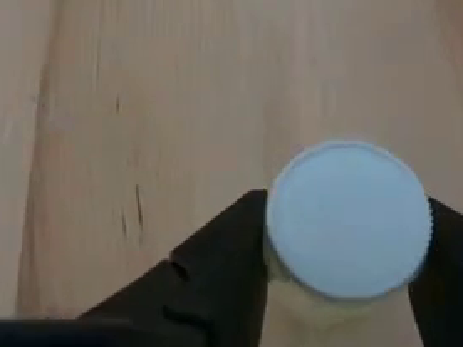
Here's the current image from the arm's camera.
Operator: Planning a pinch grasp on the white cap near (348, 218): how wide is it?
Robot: 2.6 cm
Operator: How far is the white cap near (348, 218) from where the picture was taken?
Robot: 8.5 cm
